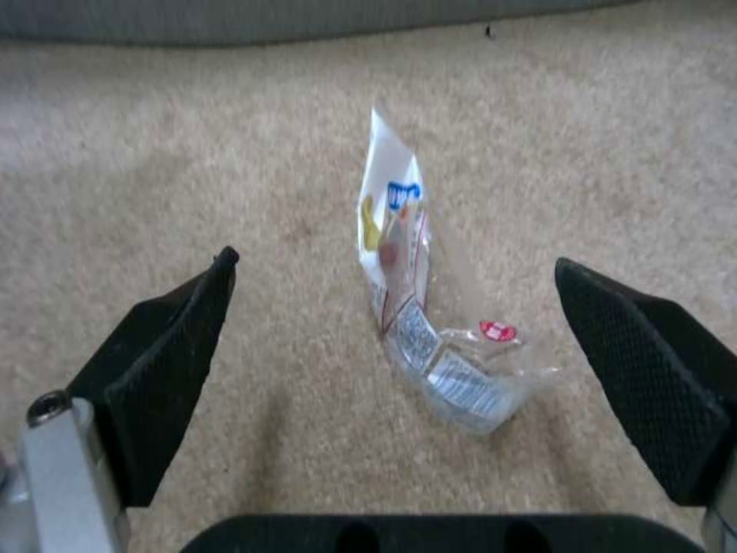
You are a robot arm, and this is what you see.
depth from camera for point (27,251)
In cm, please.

19.2 centimeters.

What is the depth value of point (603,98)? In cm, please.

29.6 centimeters.

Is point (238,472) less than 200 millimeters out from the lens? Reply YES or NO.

YES.

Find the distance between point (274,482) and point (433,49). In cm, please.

30.3 centimeters.

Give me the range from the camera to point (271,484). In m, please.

0.133 meters.

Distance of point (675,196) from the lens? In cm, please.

23.0 centimeters.

